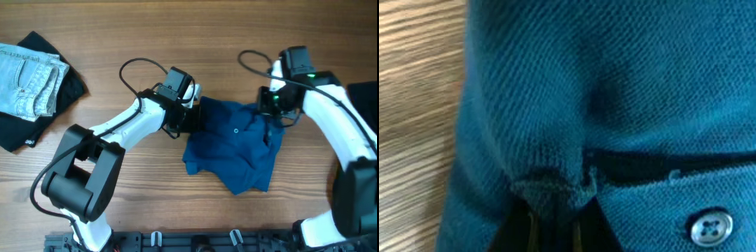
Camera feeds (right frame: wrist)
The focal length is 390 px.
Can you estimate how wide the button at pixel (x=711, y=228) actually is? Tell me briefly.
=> From the image, the width of the button at pixel (x=711, y=228) is estimated at 0.012 m.
